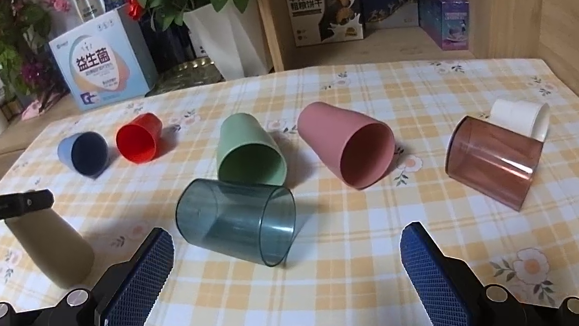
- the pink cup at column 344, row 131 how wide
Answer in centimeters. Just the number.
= 6.3
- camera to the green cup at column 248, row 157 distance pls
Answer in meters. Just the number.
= 0.352
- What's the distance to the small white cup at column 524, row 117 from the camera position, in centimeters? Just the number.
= 27.5
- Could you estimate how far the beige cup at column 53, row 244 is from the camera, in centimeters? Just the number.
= 25.5
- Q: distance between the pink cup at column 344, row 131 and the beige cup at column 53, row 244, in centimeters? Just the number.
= 32.4
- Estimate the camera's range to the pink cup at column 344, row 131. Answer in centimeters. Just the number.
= 29.5
